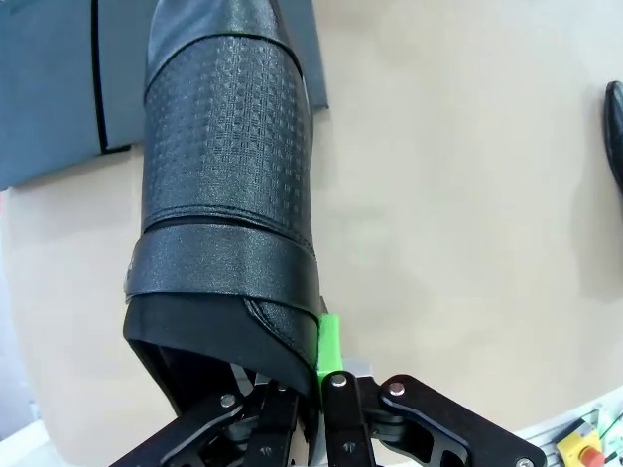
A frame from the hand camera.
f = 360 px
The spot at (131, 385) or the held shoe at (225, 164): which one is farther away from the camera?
the spot at (131, 385)
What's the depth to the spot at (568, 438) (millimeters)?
Estimated at 428 millimeters.
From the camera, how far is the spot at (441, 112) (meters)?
The spot at (441, 112) sits about 0.349 meters away.
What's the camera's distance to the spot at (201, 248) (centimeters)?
Depth: 9.9 centimeters.
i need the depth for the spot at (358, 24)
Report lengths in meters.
It's 0.355 meters away.
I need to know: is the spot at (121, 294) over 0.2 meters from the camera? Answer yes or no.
Yes.
